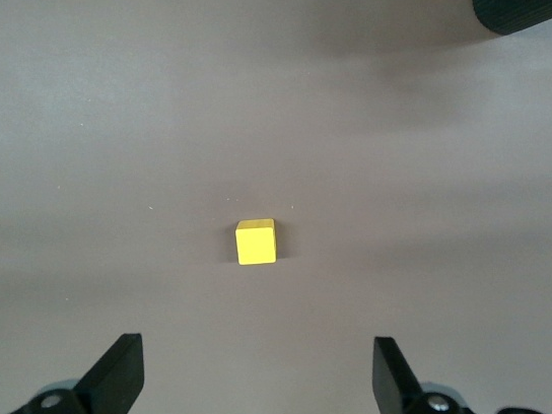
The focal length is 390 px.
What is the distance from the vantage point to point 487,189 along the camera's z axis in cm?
55.0

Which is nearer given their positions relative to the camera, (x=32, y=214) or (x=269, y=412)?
(x=32, y=214)

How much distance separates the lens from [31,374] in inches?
24.50

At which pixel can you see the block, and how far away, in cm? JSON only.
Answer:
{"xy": [256, 242], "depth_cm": 51.4}

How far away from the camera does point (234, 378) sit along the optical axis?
2.029 feet

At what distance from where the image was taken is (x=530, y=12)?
41.0cm

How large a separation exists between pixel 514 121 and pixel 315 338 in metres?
0.426

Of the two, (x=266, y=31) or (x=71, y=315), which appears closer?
(x=266, y=31)

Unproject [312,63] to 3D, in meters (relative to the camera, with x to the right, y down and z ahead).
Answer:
(0.048, -0.191, 0.519)

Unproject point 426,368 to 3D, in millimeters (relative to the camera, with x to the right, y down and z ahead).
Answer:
(237, 255, 610)

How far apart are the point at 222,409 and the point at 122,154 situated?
1.393ft

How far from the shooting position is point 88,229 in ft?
1.875

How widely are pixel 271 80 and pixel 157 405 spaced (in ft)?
1.739

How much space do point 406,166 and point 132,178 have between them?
0.384m

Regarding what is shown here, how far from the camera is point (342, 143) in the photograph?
54.0cm

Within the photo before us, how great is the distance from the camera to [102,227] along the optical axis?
0.570 metres

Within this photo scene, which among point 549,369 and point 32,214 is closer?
point 32,214

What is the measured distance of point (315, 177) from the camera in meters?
0.550
